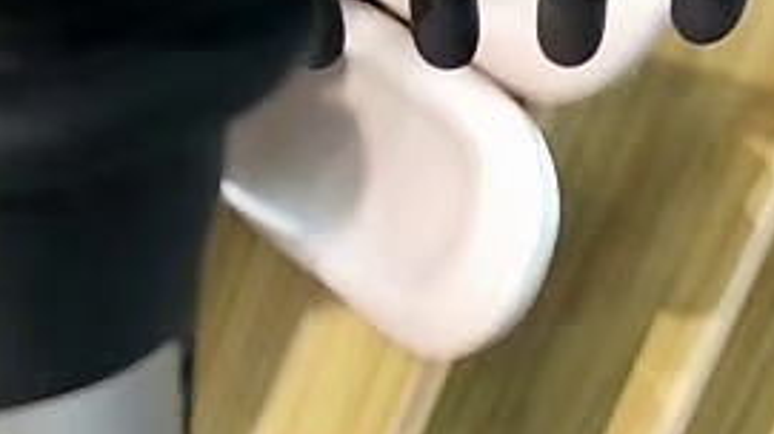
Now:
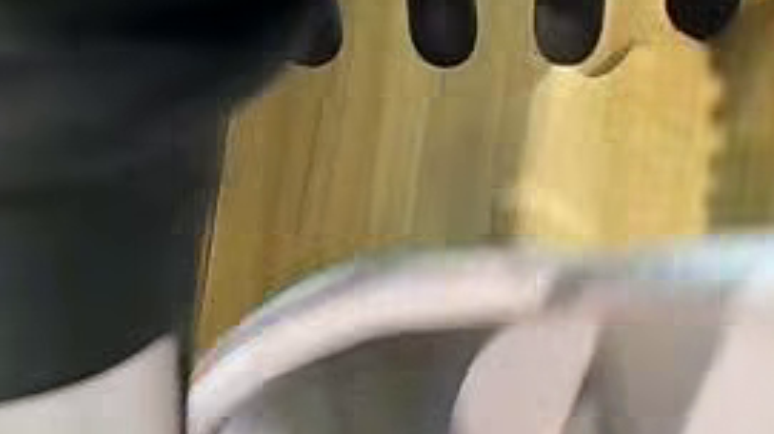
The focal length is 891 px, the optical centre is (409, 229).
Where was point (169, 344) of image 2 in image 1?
on the gripper
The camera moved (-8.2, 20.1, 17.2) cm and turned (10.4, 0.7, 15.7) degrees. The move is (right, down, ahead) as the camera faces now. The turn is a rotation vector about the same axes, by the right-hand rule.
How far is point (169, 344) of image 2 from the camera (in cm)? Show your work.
Match in image 1: it moves with the camera, so can't triangulate
Depth ≈ 6.4 cm
